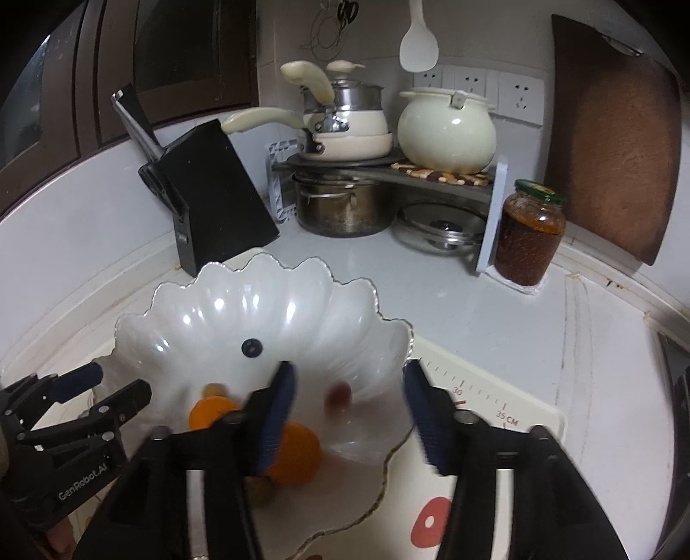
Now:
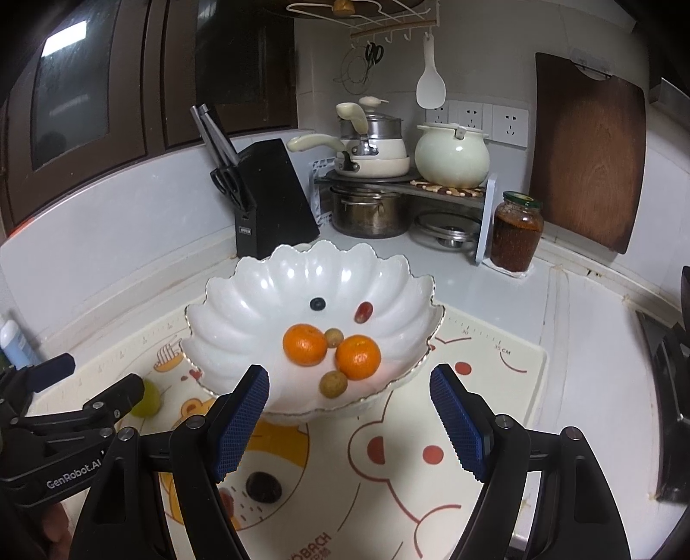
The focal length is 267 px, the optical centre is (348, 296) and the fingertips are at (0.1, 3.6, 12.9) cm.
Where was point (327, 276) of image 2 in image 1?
[267, 307]
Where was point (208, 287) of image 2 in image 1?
[117, 329]
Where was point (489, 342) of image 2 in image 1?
[491, 406]
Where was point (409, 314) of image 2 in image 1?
[374, 379]
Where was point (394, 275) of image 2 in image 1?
[356, 311]
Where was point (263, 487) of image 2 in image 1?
out of view
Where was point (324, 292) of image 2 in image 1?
[262, 330]
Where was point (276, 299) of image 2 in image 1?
[202, 340]
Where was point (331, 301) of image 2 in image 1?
[271, 342]
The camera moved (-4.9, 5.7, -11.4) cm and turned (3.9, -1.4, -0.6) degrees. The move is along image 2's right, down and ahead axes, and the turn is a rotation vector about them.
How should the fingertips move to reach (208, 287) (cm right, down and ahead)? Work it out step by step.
In image 1: (117, 329)
Lens distortion: too large to triangulate
Estimated depth ≈ 31.0 cm
Right of the camera ≈ -18.1 cm
Down from the camera ≈ -1.1 cm
From the fingertips = (right, down, depth) - fingertips = (-18.1, -1.1, 31.0) - (0.1, 3.6, 12.9) = (-18.2, -4.7, 18.1) cm
If I closed now, would that point be between the fingertips? no
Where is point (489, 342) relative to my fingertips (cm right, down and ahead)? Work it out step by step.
In image 1: (491, 406)
Lens distortion: too large to triangulate
Estimated depth ≈ 30.9 cm
Right of the camera ≈ 18.3 cm
Down from the camera ≈ 6.0 cm
From the fingertips = (right, down, depth) - fingertips = (18.3, 6.0, 30.9) - (0.1, 3.6, 12.9) = (18.2, 2.4, 18.0) cm
If I closed now, would that point be between the fingertips? no
